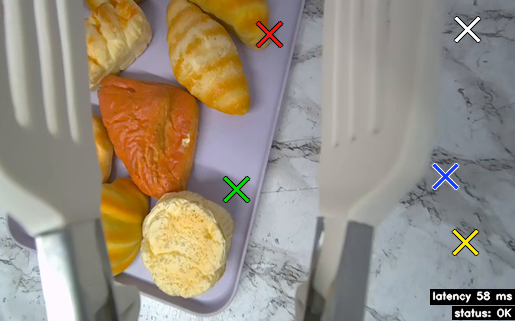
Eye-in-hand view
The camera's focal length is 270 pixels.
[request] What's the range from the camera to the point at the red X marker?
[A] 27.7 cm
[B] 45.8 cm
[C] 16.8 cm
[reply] [A] 27.7 cm
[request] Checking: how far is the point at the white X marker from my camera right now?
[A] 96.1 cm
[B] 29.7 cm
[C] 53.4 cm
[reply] [B] 29.7 cm
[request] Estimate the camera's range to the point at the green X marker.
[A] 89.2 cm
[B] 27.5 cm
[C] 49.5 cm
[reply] [B] 27.5 cm
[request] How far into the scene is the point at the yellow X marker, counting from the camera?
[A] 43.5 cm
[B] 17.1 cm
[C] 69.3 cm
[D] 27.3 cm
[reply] [D] 27.3 cm
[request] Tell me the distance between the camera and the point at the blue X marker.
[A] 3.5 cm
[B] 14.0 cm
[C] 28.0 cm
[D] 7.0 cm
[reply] [C] 28.0 cm
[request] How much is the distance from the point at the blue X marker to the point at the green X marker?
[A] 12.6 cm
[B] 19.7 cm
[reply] [B] 19.7 cm
